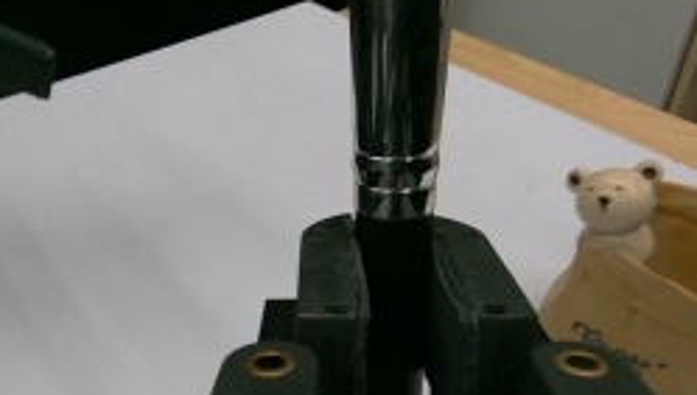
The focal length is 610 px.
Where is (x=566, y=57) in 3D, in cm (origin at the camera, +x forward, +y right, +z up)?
(156.0, 54.8, 35.0)

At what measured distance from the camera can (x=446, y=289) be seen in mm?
83

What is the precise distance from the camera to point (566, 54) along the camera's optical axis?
1558mm

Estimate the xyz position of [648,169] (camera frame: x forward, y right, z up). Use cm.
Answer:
(22.9, 11.1, 1.0)

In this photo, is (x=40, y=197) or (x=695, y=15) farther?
(x=695, y=15)

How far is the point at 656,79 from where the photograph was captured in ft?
4.756

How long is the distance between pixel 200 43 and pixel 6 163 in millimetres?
221

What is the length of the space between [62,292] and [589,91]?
446mm

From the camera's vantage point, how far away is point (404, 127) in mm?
77

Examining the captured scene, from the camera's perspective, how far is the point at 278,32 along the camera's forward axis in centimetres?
59.5

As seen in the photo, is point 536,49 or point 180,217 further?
point 536,49

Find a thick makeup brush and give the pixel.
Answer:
[401,49]

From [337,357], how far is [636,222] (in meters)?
0.191

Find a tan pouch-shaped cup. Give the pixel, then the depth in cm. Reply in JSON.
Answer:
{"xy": [684, 301], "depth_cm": 21.8}

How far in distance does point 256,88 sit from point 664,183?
0.331 m

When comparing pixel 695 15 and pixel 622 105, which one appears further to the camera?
pixel 695 15

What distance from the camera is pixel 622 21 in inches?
56.52

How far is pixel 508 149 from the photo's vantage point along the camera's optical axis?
43.0 centimetres

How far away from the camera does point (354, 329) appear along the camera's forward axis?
0.070m
